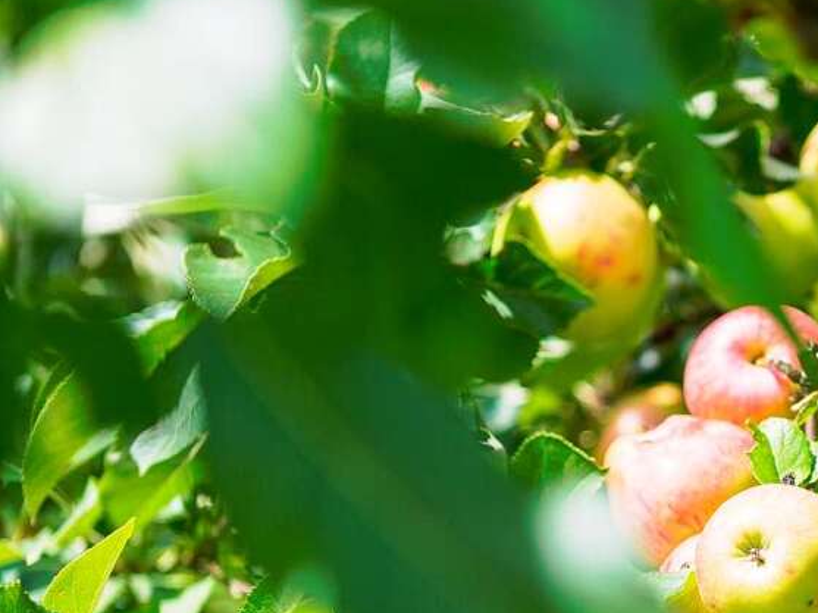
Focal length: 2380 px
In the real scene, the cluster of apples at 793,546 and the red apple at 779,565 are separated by 0.4 in, point to point.
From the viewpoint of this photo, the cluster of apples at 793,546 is 32.8 in away.
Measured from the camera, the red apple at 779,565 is 32.7 in away.
